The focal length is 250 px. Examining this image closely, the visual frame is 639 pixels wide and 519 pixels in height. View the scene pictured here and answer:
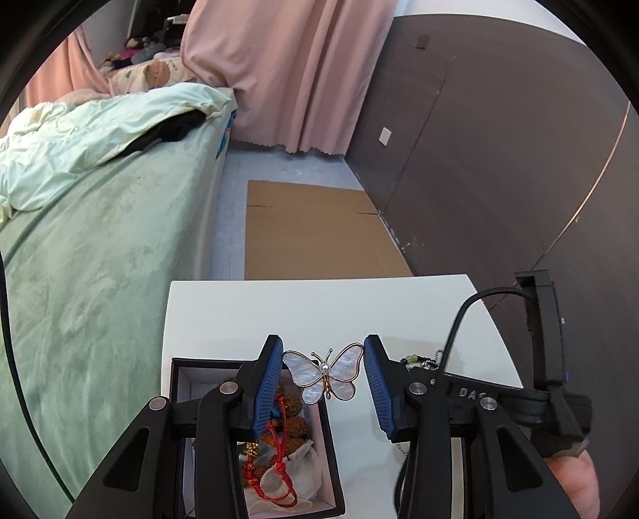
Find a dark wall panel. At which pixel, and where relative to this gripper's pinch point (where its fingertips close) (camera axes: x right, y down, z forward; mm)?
[500, 160], offset (561, -402, 424)

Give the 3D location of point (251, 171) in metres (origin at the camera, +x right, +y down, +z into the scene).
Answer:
(-0.398, -0.606, 1.267)

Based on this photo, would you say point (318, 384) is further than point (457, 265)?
No

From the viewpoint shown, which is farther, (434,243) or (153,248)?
(434,243)

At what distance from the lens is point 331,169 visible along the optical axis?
4.897 feet

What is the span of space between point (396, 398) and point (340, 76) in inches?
62.34

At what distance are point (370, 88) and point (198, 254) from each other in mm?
1481

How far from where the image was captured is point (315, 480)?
0.443ft

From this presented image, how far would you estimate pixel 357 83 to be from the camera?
1122 millimetres

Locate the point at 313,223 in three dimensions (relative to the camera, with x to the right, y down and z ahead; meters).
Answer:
(-0.036, -0.240, 1.080)

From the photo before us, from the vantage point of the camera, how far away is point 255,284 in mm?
265

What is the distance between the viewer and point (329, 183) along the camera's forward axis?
1.36 metres

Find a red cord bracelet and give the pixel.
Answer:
(270,458)

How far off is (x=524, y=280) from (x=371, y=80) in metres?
1.65

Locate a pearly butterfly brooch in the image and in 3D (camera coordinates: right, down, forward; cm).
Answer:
(323, 371), at (0.1, 4.9, 12.1)

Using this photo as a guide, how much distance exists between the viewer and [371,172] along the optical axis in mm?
1304

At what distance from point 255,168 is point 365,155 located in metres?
0.66

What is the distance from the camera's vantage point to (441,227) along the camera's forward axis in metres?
0.84

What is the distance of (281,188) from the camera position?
1.21 meters

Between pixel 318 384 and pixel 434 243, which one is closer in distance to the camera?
pixel 318 384

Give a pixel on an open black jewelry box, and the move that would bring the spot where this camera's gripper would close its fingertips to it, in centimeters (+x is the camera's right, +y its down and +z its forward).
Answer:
[324, 442], offset (0.2, 7.5, 0.6)
